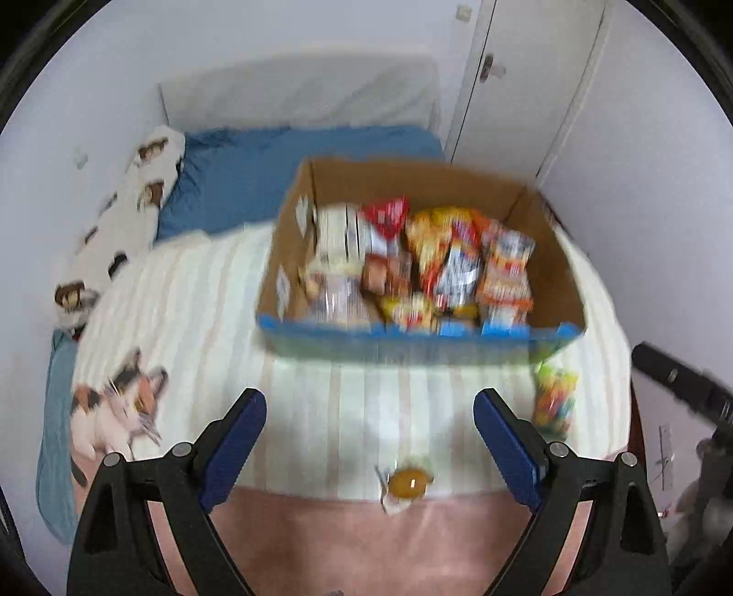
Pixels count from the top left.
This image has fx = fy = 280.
### depth from camera for the cardboard box at (556, 284)
It's roughly 289 millimeters from the lens.

### In three-dimensional space, how far apart are point (421, 245) and the cream striped blanket at (220, 298)?
About 272 millimeters apart.

### How far is point (414, 116) from where the picture was taken?
Point (414, 116) sits about 1257 millimeters away.

### Find a small wrapped orange snack. Give the pixel, then the depth in mm.
(409, 483), 247 millimeters

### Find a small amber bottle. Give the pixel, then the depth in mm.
I don't see any small amber bottle in this image.

### From where this photo was taken, how far away is point (285, 166)?
Maybe 1023 millimeters.

### Need to know the nearer one: the colourful candy bag at (555, 401) or point (333, 332).
Going with point (333, 332).

